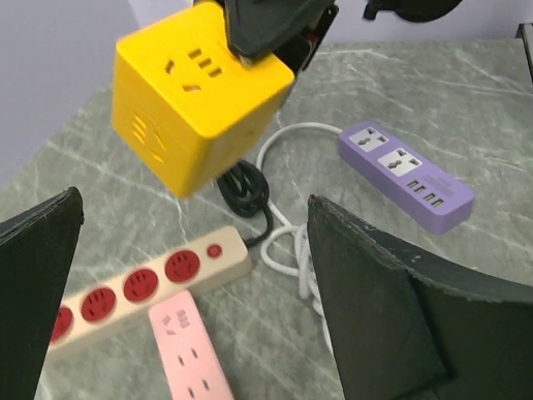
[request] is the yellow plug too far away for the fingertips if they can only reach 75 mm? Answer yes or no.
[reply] no
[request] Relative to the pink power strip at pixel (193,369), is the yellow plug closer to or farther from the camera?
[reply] closer
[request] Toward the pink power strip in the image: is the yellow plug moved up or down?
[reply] down
